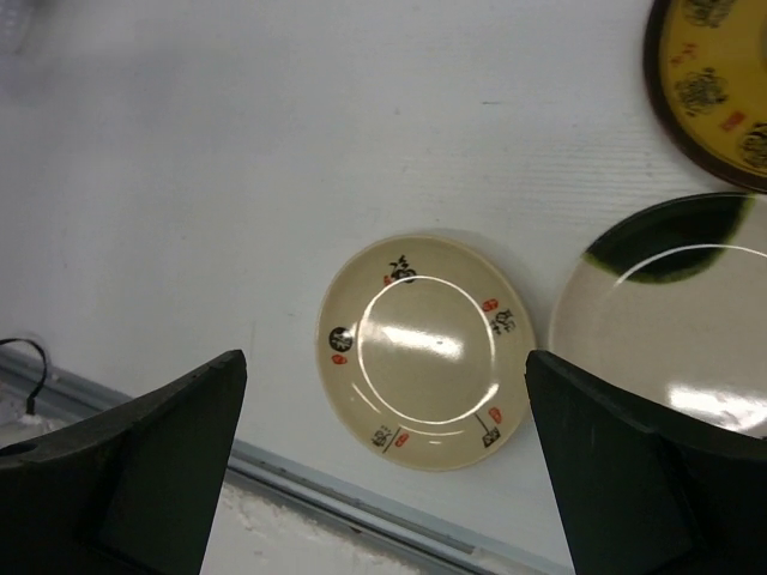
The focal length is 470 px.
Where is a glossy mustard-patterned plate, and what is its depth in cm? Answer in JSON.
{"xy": [424, 332], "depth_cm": 30.7}
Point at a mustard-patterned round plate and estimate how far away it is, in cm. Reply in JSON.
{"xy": [704, 44], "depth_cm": 22.9}
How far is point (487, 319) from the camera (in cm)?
28.8
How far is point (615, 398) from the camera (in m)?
0.100
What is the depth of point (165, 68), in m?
0.402
